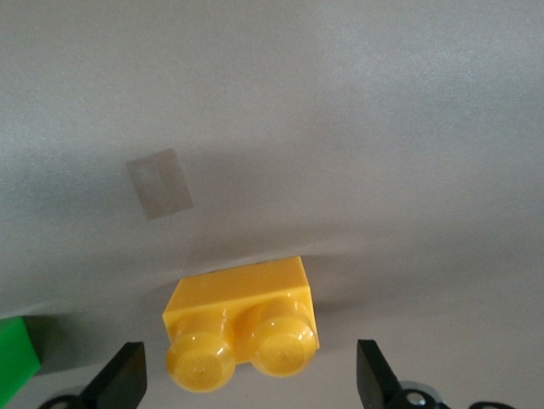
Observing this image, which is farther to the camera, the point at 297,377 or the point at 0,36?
the point at 297,377

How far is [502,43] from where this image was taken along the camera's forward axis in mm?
168

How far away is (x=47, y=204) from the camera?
0.577 feet

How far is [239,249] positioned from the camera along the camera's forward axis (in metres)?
0.19

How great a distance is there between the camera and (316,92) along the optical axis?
170 mm

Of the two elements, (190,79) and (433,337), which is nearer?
(190,79)

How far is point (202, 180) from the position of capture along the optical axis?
0.18 metres

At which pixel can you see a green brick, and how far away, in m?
(4, 361), 0.172 m

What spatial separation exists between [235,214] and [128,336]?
0.09 meters

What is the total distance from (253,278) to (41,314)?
11.7 cm

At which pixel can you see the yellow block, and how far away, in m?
(242, 326), 0.158 m

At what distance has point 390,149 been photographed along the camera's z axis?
0.580 feet

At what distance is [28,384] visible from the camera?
0.654ft

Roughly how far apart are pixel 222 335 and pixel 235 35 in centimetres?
13.2

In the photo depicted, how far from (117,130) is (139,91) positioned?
21mm

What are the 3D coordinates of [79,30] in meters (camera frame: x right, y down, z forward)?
(-0.085, -0.077, 0.160)

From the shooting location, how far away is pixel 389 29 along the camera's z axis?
6.49 inches

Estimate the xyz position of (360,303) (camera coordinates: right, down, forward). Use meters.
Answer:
(0.049, 0.054, 0.195)
